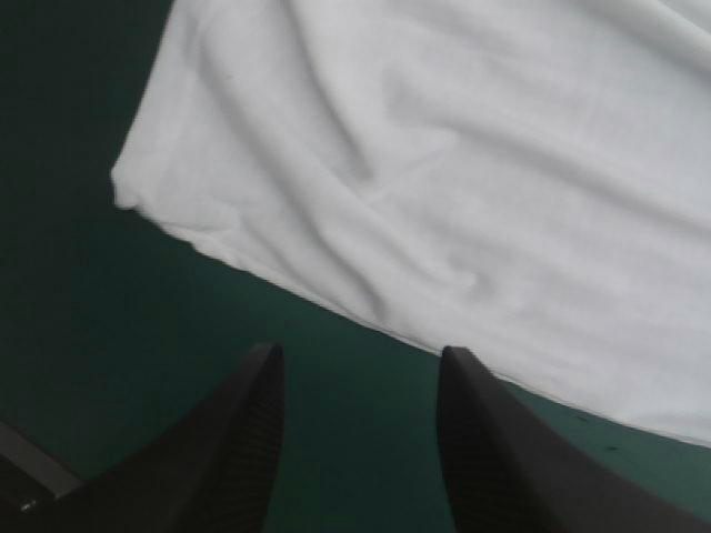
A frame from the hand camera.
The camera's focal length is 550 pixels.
finger alignment to the white fabric at (472, 172) (centimetres) ... right by 5 and up by 2
the white fabric at (472, 172) depth along approach from the jaw tips (centimetres) ... 14
